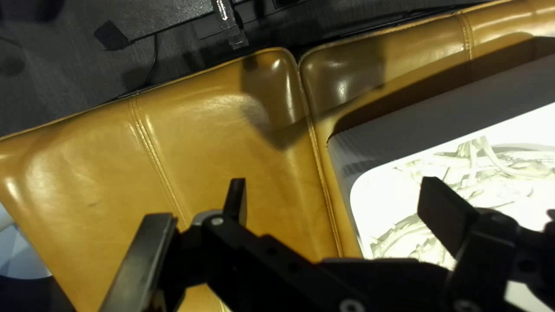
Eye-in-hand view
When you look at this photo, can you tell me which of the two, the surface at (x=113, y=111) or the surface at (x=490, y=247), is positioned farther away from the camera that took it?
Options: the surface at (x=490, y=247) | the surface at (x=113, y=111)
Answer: the surface at (x=113, y=111)
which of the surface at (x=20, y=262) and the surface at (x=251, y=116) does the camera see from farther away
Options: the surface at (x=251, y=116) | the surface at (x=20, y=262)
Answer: the surface at (x=20, y=262)
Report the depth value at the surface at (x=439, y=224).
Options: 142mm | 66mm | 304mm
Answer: 142mm
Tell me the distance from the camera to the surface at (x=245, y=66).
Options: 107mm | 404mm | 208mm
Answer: 404mm
